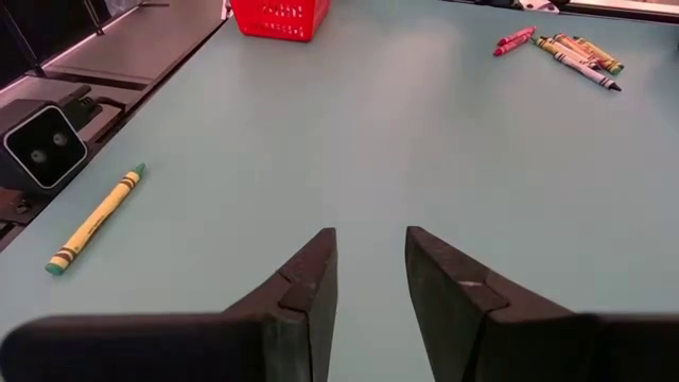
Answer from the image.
best vertical move in the frame to get closer to the red bin seen at (279, 19): up
direction to move the yellow crayon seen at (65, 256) to reach the red bin seen at (279, 19), left or right: right
The answer for where the red bin seen at (279, 19) is vertically in the image relative to the yellow crayon is up.
Relative to the red bin seen at (279, 19), the yellow crayon in camera depth is closer.
